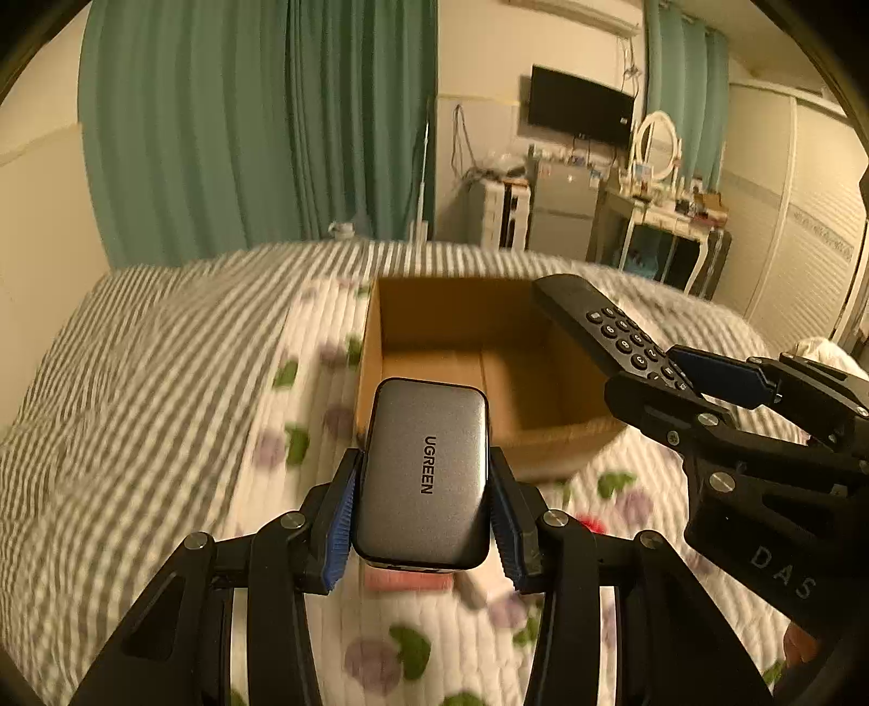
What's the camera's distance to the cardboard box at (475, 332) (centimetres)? around 39.9cm
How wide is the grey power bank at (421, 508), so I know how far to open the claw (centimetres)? around 4.0cm
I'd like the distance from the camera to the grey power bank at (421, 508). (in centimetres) around 9.5cm
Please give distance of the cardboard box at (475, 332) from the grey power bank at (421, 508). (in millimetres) around 324mm
